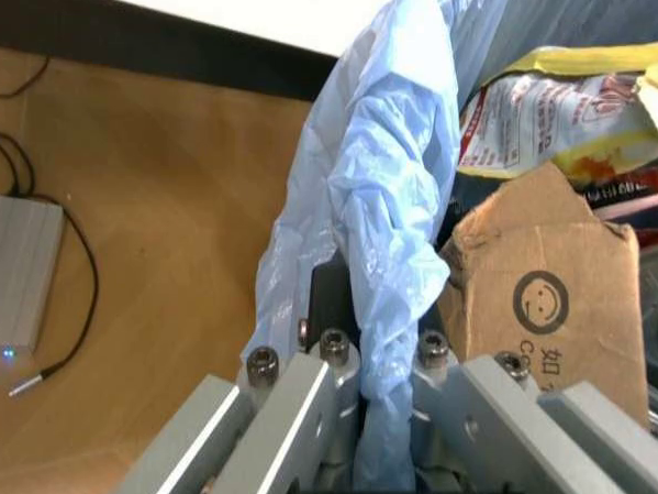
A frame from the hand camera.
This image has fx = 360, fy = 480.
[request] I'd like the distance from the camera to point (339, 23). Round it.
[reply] 22 centimetres
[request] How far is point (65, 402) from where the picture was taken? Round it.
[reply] 73 centimetres
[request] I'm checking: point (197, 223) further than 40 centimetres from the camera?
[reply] yes
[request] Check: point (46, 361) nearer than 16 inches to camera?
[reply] no
